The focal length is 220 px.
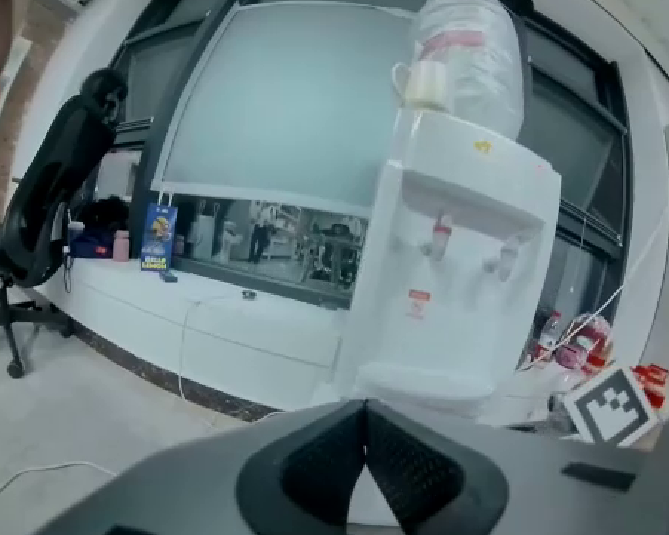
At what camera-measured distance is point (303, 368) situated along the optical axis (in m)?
0.618

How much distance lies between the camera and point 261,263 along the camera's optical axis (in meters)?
1.056

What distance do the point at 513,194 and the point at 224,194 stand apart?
3.637 ft

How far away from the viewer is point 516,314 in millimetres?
290

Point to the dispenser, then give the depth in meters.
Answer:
[451,271], 0.319 meters

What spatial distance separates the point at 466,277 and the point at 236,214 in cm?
107.2

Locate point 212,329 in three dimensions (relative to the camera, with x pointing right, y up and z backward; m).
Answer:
(-0.383, -0.186, -0.645)

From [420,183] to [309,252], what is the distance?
763mm

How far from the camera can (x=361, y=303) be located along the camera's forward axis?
0.308 meters

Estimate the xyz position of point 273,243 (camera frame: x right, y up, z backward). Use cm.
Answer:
(-28.3, 11.3, -104.1)

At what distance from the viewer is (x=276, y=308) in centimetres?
76.2

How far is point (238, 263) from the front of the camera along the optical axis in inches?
42.90

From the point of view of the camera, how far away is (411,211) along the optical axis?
1.041ft

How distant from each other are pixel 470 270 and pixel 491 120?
0.955 ft

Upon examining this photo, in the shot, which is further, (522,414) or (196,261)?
(196,261)

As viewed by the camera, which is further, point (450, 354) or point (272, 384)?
point (272, 384)

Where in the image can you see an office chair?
(36, 227)

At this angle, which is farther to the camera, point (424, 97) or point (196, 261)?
point (196, 261)

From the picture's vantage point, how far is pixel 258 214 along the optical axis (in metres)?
1.040
